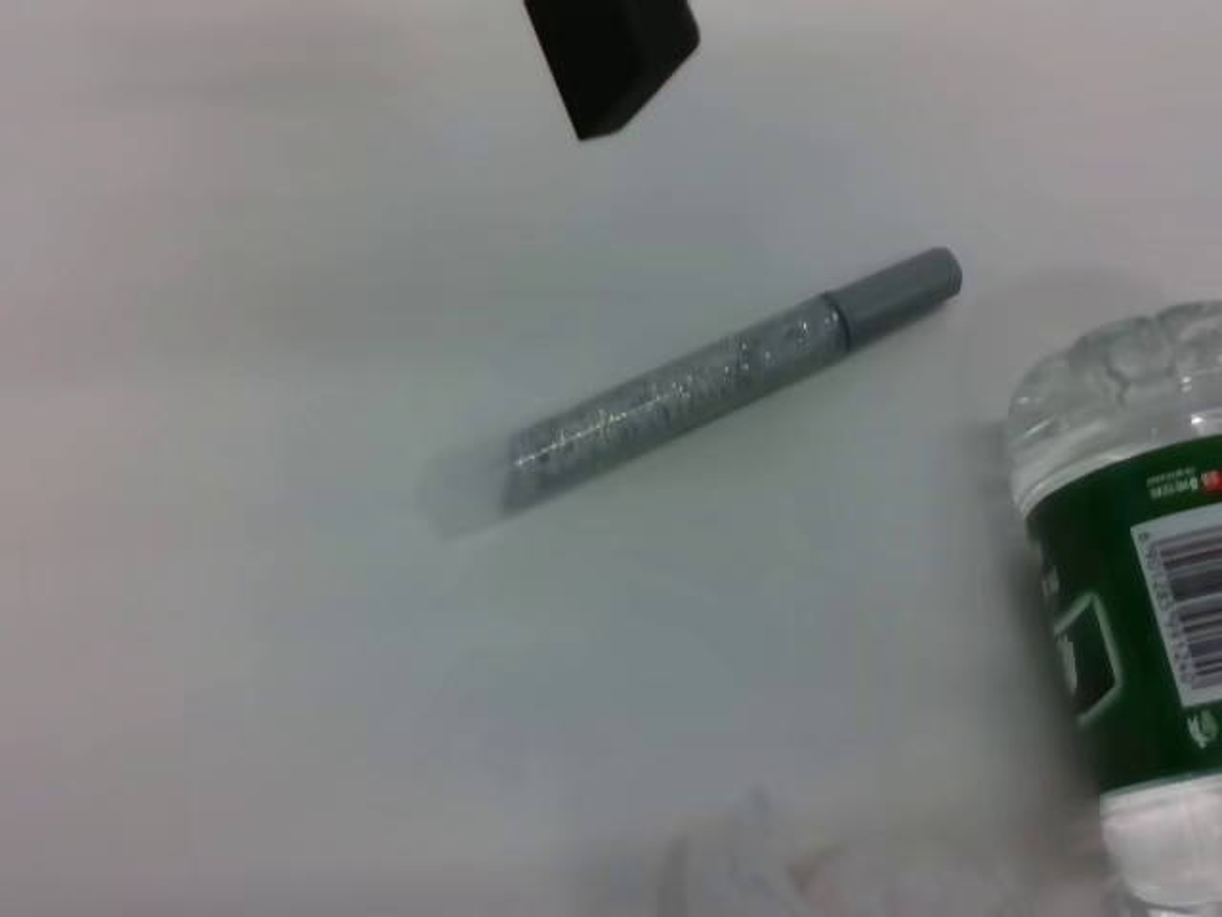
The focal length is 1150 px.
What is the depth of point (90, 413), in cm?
24.1
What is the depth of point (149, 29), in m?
0.282
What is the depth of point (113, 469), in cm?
23.7
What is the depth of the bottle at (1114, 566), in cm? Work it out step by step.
Actual span: about 9.6 cm
Endpoints: (1114, 323), (1114, 862)
Apparent span = 862 - 323 = 539 px
Distance = focal length * actual span / apparent span = 1150 * 9.6 / 539 = 20.5 cm
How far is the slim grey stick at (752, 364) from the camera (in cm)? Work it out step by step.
Actual span: about 11.1 cm
Endpoints: (508, 475), (960, 270)
Apparent span = sqrt((960 - 508)^2 + (475 - 270)^2) = 496 px
Distance = focal length * actual span / apparent span = 1150 * 11.1 / 496 = 25.7 cm
